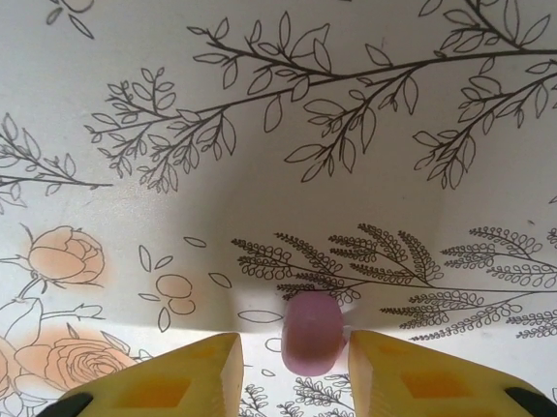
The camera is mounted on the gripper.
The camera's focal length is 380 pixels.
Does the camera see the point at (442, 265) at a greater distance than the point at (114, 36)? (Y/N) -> Y
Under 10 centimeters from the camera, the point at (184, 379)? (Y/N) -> Y
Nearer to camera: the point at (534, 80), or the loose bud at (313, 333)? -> The point at (534, 80)
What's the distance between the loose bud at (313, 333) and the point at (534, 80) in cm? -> 7.0 centimeters
